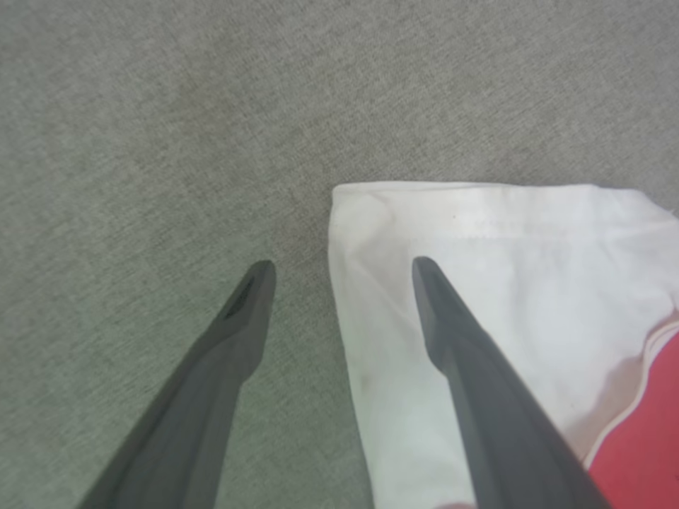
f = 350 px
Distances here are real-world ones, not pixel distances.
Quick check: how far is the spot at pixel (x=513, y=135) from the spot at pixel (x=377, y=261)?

about 70 millimeters

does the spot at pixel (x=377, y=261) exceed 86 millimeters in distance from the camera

yes

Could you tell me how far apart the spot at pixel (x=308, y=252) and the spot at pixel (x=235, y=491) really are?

about 88 millimeters

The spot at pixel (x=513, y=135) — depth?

about 124 millimeters

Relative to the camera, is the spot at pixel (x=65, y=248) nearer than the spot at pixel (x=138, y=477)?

no

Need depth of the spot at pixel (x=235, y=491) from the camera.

about 123 millimeters

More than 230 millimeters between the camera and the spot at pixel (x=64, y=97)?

no

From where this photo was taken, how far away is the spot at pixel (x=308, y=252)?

about 120 millimeters

